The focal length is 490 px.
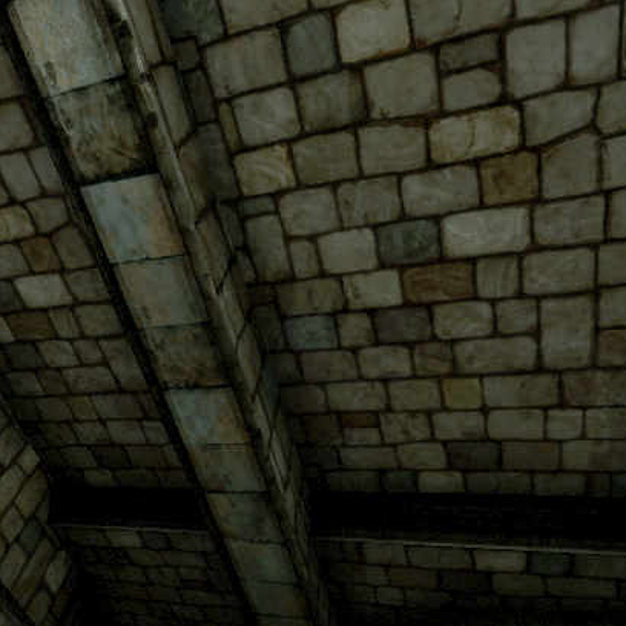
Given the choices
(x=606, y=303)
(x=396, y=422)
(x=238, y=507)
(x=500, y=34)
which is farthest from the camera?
(x=396, y=422)

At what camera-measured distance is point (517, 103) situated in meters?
3.03

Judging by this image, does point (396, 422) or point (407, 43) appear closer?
point (407, 43)

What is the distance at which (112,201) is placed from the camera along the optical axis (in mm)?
2903

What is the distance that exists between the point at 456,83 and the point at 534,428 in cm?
295

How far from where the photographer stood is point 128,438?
5.33 meters

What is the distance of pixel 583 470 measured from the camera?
4.76m

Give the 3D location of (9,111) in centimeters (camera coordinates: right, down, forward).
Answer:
(-231, -153, 329)

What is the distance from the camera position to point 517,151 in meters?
3.20

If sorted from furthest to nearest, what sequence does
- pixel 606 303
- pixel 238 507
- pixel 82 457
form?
pixel 82 457 → pixel 238 507 → pixel 606 303

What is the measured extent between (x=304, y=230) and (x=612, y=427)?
2940 millimetres

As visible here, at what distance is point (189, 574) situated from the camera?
19.8ft

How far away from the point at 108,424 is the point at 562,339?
4.34 m

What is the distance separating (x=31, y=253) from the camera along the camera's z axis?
404 centimetres

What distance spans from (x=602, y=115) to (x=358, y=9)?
1577 millimetres

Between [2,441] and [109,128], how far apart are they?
4.24 meters

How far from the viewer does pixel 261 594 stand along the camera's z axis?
5.04 metres

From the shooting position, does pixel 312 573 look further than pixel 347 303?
Yes

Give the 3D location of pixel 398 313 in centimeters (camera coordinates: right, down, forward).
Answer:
(64, -2, 403)

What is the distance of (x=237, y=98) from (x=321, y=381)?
8.29ft

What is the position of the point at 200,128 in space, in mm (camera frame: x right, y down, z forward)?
(-799, -1312, 3260)

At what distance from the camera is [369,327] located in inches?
163

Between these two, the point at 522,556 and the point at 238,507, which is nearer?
the point at 238,507
